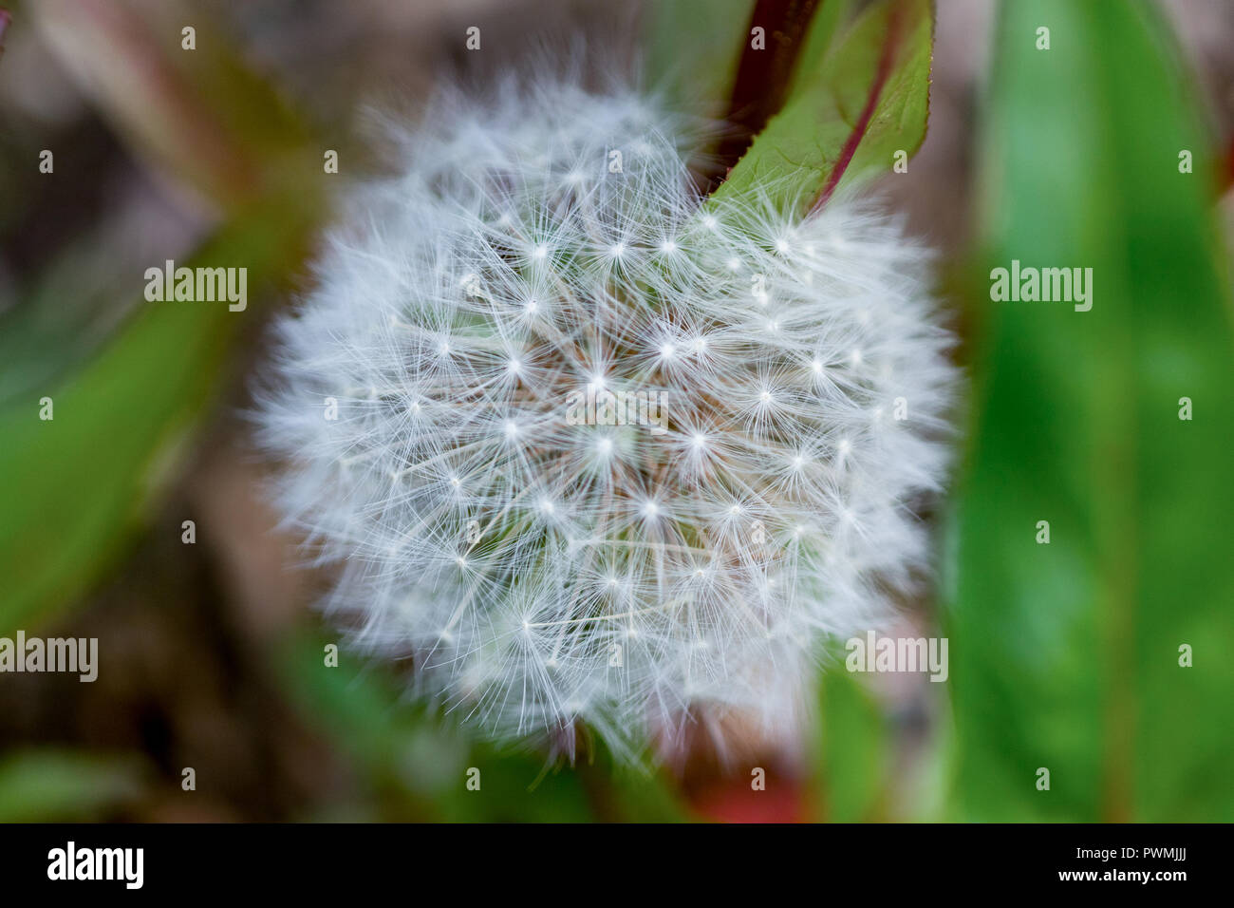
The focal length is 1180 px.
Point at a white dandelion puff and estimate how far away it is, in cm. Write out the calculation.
Position in the image: (657, 431)
Opposite edges: (296, 312), (924, 540)
Size in the image = √((924 − 296)² + (540 − 312)²) = 668 px
Real size ≈ 4.2 cm
Distance from the camera = focal length × real size ÷ size in the image = 1180 × 4.2 ÷ 668 = 7.4 cm
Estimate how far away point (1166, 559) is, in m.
0.075
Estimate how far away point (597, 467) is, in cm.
7.2
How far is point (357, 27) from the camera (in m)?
0.093
